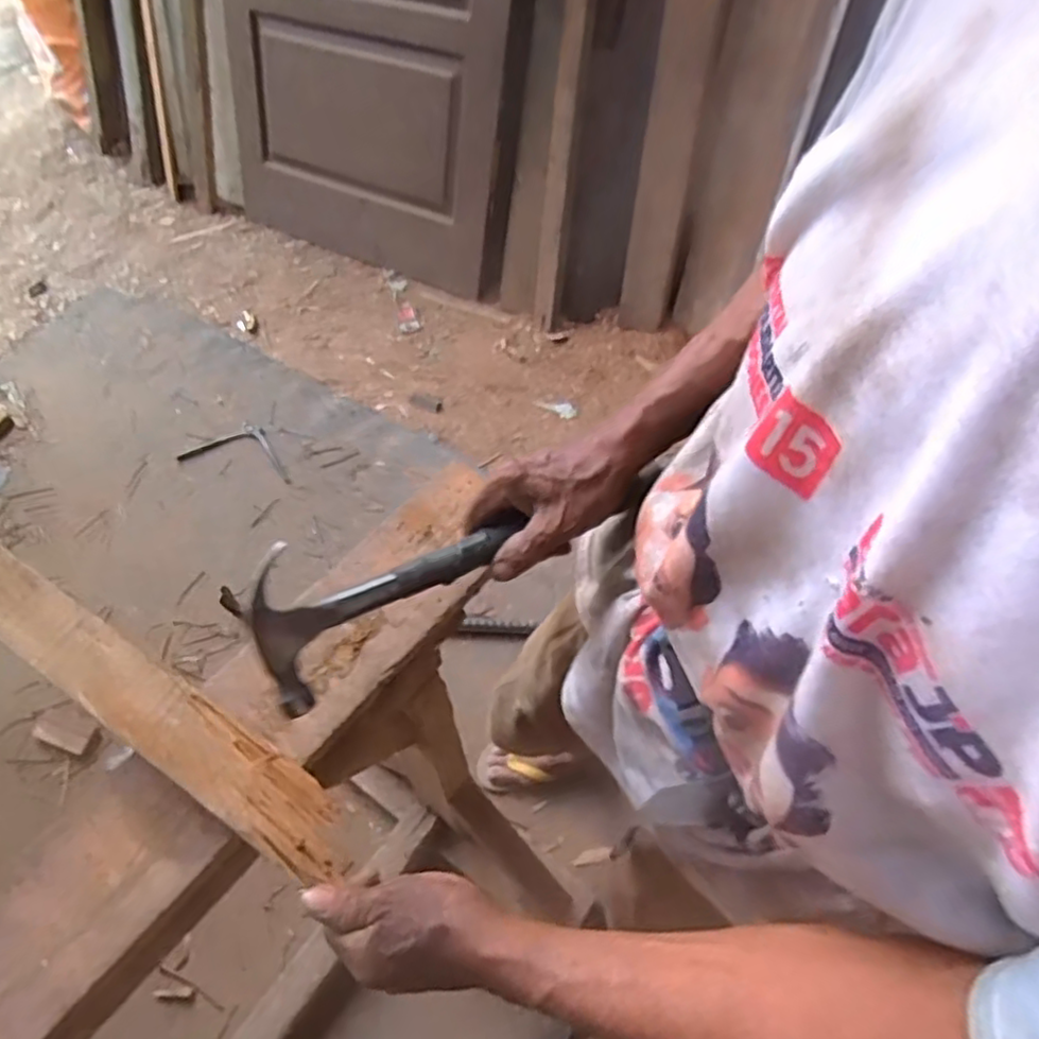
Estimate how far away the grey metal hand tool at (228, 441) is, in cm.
166.8
